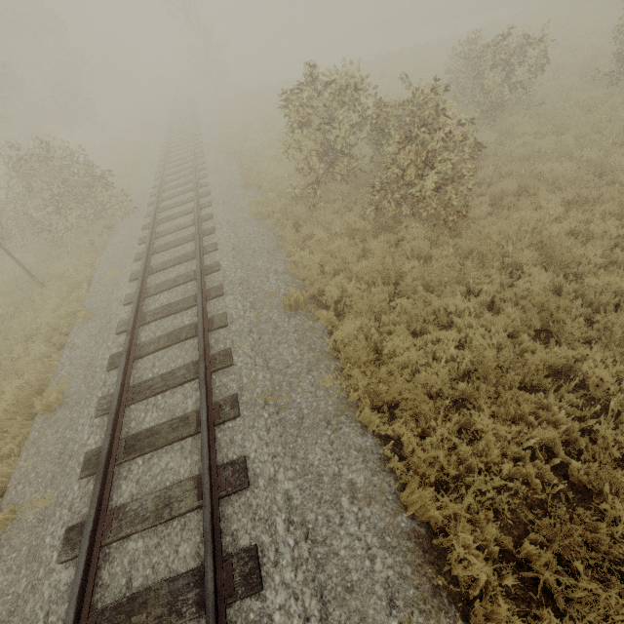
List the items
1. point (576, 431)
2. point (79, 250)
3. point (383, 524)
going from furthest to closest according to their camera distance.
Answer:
point (79, 250) > point (576, 431) > point (383, 524)

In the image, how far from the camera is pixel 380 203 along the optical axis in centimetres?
809

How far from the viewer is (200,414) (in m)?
4.66

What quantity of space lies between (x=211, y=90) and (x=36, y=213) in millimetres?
29591

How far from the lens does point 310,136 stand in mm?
8586

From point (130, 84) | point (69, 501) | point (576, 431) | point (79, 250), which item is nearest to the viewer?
point (576, 431)

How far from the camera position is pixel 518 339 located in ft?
16.6

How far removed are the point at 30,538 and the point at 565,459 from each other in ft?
23.7

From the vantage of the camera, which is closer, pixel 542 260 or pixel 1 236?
pixel 542 260

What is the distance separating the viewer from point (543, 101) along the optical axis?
10477mm

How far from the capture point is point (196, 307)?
22.6 feet

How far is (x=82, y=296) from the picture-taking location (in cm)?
908

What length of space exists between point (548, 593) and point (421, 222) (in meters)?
6.66

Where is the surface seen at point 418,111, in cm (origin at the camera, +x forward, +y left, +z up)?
(774, -265, 497)

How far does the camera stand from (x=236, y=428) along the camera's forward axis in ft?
15.2

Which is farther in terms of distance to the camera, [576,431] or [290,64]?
[290,64]

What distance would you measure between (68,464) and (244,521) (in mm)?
3217

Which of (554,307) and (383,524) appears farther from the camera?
(554,307)

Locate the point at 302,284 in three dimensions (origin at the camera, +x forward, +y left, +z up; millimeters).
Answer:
(7270, 216, 647)

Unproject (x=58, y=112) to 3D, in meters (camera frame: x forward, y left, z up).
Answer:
(22.67, 18.46, 14.49)

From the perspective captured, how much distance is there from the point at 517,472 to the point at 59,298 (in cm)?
1190

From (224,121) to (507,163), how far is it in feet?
63.3
